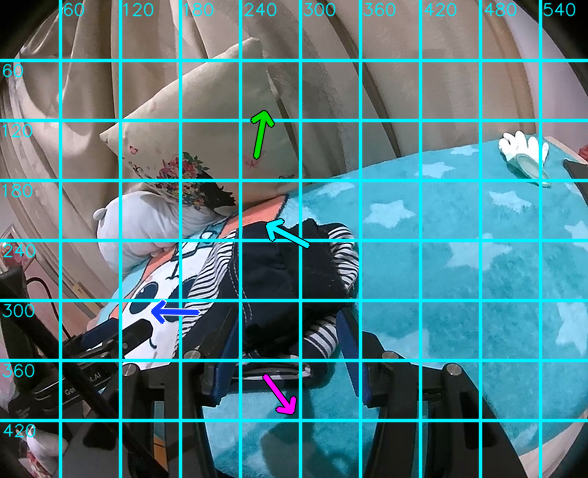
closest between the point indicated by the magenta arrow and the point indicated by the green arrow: The point indicated by the magenta arrow.
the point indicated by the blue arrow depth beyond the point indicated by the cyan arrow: 115 mm.
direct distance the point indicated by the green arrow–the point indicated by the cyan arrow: 181 mm.
